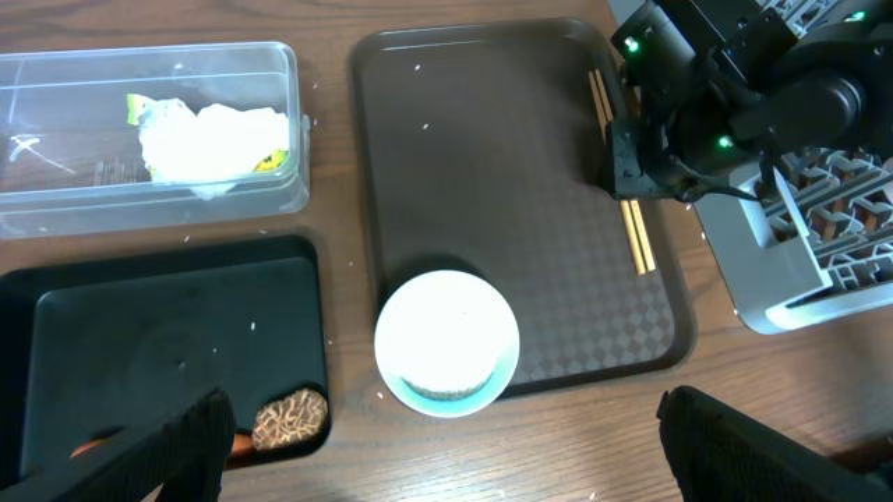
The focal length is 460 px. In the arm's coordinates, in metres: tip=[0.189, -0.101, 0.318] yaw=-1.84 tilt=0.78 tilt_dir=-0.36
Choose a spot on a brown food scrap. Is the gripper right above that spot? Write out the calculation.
Brown food scrap: pixel (290, 417)
Spot straight below the gripper: (415, 403)
Error right in the image ≈ -0.102 m
Error up in the image ≈ -0.013 m
Image right, in the arm's axes = (cos(yaw), sin(yaw)) = (cos(-1.84), sin(-1.84)) = (-0.266, -0.964)
Image up, in the arm's axes = (-sin(yaw), cos(yaw)) = (0.964, -0.266)
Move = error right · image right + error up · image up = -0.102 · (-0.266, -0.964) + (-0.013) · (0.964, -0.266) = (0.015, 0.102) m
Goal = tip + move = (0.189, -0.101) + (0.015, 0.102) = (0.204, 0.001) m
Distance to move = √(0.015² + 0.102²) = 0.103 m
Lined up (within 0.02 m)? 0.103 ≥ 0.02, so no
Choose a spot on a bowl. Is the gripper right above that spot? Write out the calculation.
Bowl: pixel (447, 339)
Spot straight below the gripper: (415, 403)
Error right in the image ≈ 0.027 m
Error up in the image ≈ 0.055 m
Image right, in the arm's axes = (cos(yaw), sin(yaw)) = (cos(-1.84), sin(-1.84)) = (-0.266, -0.964)
Image up, in the arm's axes = (-sin(yaw), cos(yaw)) = (0.964, -0.266)
Move = error right · image right + error up · image up = 0.027 · (-0.266, -0.964) + 0.055 · (0.964, -0.266) = (0.046, -0.041) m
Goal = tip + move = (0.189, -0.101) + (0.046, -0.041) = (0.235, -0.142) m
Distance to move = √(0.046² + (-0.041)²) = 0.062 m
Lined up (within 0.02 m)? 0.062 ≥ 0.02, so no
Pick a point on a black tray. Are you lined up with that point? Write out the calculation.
Black tray: pixel (154, 335)
Spot straight below the gripper: (415, 403)
Error right in the image ≈ -0.236 m
Error up in the image ≈ 0.055 m
Image right, in the arm's axes = (cos(yaw), sin(yaw)) = (cos(-1.84), sin(-1.84)) = (-0.266, -0.964)
Image up, in the arm's axes = (-sin(yaw), cos(yaw)) = (0.964, -0.266)
Move = error right · image right + error up · image up = -0.236 · (-0.266, -0.964) + 0.055 · (0.964, -0.266) = (0.116, 0.213) m
Goal = tip + move = (0.189, -0.101) + (0.116, 0.213) = (0.305, 0.112) m
Distance to move = √(0.116² + 0.213²) = 0.243 m
Lined up (within 0.02 m)? 0.243 ≥ 0.02, so no
